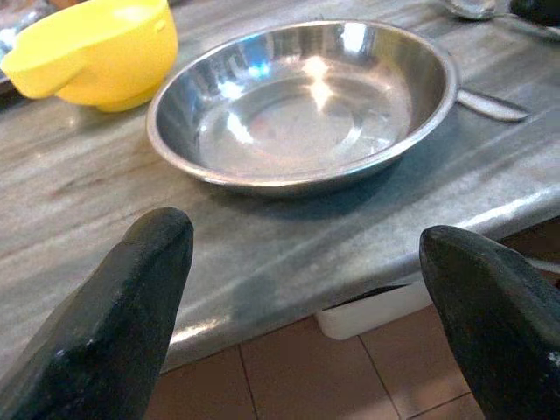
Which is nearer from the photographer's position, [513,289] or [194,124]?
[513,289]

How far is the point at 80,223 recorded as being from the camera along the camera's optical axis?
186 millimetres

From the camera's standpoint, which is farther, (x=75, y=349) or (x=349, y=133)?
(x=349, y=133)

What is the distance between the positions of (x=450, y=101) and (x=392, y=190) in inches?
1.82

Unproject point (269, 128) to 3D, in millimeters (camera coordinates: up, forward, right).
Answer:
(50, 214, -9)

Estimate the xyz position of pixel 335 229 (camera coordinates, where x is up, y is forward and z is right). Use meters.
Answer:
(-0.008, 0.157, 0.023)

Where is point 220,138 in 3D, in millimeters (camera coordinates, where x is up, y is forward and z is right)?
(43, 210, -38)

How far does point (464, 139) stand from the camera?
0.180 m

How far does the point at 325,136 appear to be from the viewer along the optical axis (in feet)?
0.657

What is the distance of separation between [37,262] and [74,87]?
113mm

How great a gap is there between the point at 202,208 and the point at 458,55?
19.5 cm

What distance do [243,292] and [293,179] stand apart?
50 mm

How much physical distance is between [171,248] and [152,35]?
0.647 ft

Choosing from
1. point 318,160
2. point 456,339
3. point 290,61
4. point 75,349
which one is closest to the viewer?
point 75,349

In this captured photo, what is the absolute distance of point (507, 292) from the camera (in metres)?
0.065

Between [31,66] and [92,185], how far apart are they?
0.242ft

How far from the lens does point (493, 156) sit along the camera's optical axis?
17.0cm

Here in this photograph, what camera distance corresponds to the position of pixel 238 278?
0.487ft

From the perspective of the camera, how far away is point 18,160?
0.239m

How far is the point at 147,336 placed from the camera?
2.72 inches

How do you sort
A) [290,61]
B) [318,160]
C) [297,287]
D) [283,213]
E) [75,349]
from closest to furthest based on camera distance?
[75,349]
[297,287]
[283,213]
[318,160]
[290,61]

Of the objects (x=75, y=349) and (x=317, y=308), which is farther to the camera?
(x=317, y=308)

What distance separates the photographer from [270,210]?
170mm
